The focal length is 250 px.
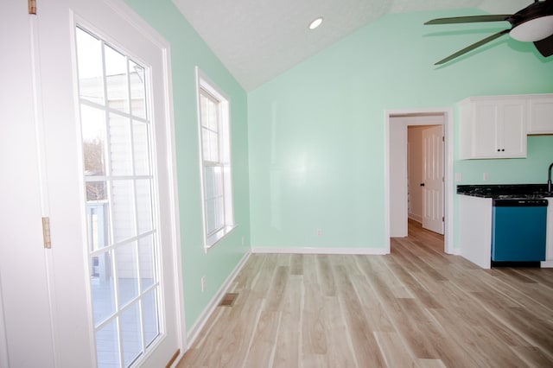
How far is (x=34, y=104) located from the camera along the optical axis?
2.98ft

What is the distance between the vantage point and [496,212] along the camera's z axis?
324 cm

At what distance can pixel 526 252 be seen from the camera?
10.7 ft

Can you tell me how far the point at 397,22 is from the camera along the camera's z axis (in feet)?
12.7

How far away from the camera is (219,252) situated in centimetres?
275

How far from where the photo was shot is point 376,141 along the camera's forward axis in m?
3.96

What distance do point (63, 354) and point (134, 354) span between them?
1.71 feet

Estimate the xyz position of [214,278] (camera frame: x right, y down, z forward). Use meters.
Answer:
(-0.62, 0.95, 2.56)

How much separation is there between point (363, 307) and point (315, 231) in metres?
1.76

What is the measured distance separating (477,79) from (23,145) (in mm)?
5060

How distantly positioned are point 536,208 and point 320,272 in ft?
9.33

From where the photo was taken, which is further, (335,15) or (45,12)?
(335,15)

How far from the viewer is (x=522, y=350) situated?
5.93 ft

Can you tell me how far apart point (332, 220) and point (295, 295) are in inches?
64.6

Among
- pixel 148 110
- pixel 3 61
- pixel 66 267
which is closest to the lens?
pixel 3 61

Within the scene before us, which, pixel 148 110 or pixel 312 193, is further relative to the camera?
pixel 312 193

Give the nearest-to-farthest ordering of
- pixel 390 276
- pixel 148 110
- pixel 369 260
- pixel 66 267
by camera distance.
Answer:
pixel 66 267 → pixel 148 110 → pixel 390 276 → pixel 369 260

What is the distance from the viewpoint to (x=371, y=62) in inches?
155

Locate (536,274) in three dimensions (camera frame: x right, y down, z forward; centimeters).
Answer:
(319, 111, 312)

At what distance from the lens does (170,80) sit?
180cm

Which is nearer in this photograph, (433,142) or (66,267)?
(66,267)

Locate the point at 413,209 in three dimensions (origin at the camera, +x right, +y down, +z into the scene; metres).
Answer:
(3.47, 0.65, 6.44)

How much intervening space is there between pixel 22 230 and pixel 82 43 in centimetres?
84
